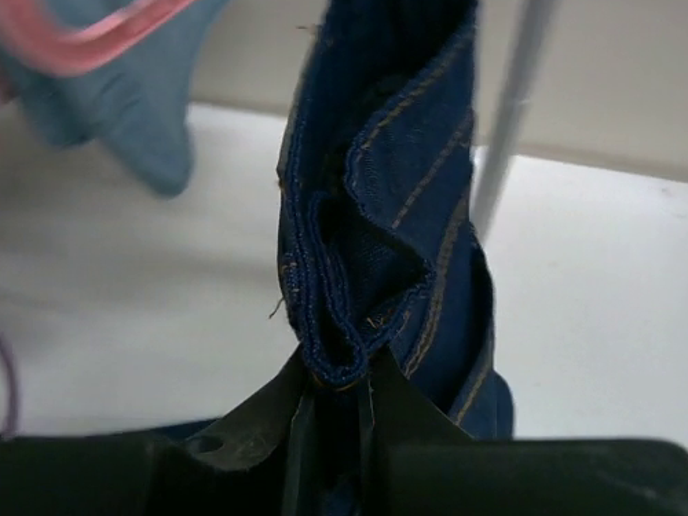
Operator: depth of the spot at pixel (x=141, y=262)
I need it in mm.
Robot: Roughly 616 mm.
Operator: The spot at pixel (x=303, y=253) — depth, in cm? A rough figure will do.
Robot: 11 cm from the camera.
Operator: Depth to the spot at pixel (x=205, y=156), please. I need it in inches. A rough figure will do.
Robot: The camera is 28 in from the spot at pixel (x=205, y=156).
